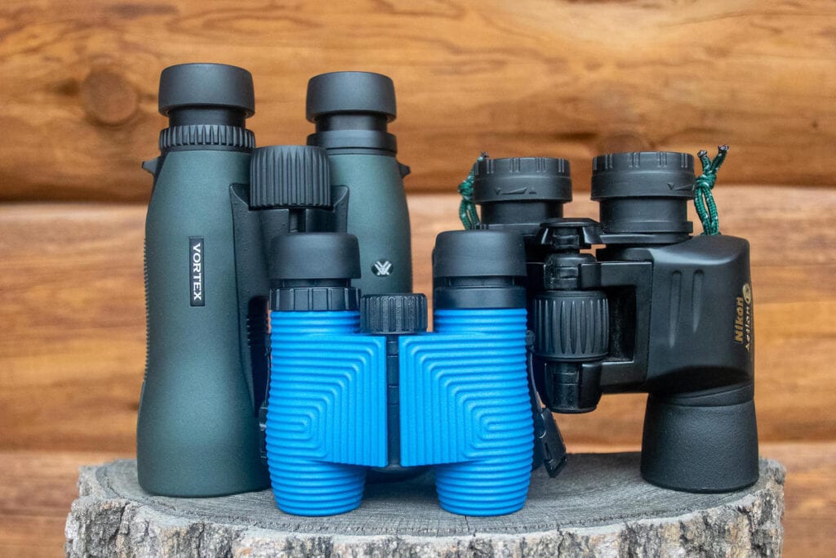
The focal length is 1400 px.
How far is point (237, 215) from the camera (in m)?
0.580
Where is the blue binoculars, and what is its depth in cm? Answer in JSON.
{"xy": [397, 376], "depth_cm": 54.1}
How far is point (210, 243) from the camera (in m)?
0.576
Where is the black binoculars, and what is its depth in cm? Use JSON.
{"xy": [635, 308], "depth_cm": 58.2}
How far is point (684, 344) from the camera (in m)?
0.579
